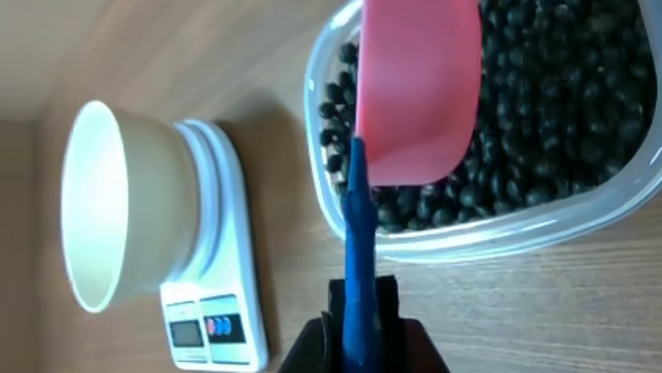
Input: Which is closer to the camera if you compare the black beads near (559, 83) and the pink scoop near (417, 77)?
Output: The pink scoop
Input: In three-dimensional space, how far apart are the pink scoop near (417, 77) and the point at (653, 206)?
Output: Approx. 13.0 cm
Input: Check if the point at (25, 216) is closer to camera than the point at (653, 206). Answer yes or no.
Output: No
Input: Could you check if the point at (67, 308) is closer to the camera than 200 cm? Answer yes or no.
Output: Yes
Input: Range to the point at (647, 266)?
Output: Approx. 19.7 cm
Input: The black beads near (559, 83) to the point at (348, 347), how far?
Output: Approx. 15.0 cm
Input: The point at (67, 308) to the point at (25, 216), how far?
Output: Approx. 31.8 cm
